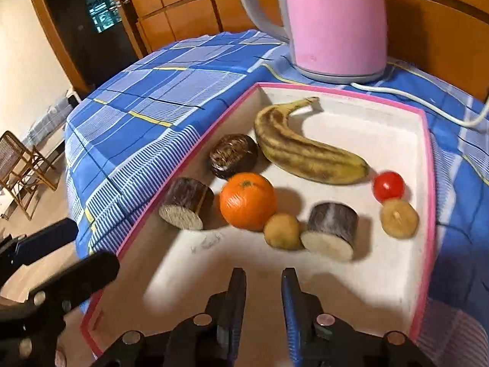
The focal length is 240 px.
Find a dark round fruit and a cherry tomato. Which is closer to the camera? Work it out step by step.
Dark round fruit: pixel (232, 156), depth ≈ 18.4 cm
Cherry tomato: pixel (388, 185), depth ≈ 14.5 cm
Comparison: 14.5 < 18.4
Closer: cherry tomato
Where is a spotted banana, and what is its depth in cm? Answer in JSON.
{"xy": [306, 154], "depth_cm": 16.6}
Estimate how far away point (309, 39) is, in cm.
23.3
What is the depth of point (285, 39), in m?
0.261
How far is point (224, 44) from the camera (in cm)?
47.6
